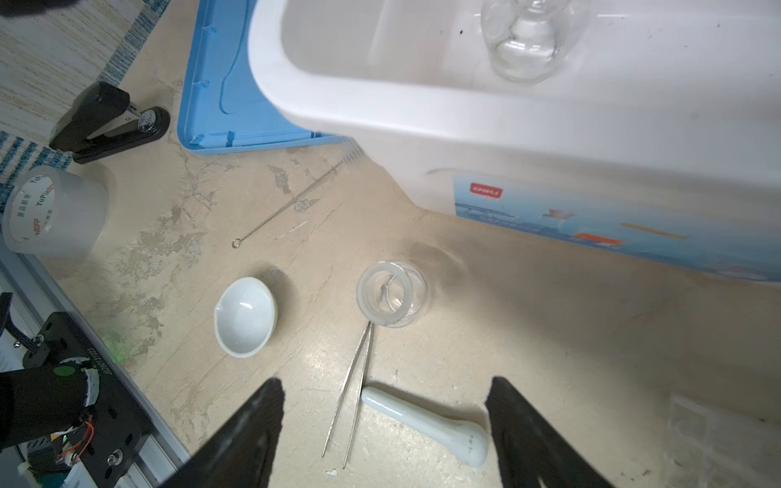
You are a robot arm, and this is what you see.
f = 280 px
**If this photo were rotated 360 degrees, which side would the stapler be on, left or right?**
left

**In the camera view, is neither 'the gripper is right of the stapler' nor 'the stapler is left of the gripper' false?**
yes

